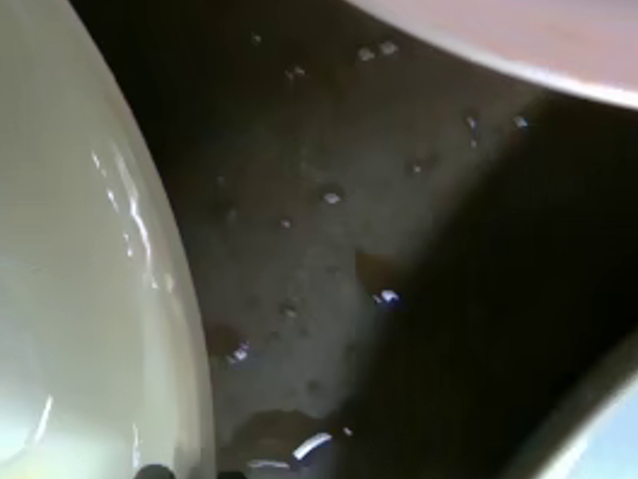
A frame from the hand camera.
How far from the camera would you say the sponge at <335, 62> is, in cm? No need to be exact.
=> I'd need a view that shows the sponge, and this one doesn't.
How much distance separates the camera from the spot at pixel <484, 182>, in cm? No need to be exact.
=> It's 10 centimeters away.
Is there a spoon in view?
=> no
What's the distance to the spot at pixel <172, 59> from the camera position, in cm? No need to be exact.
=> It's 10 centimeters away.
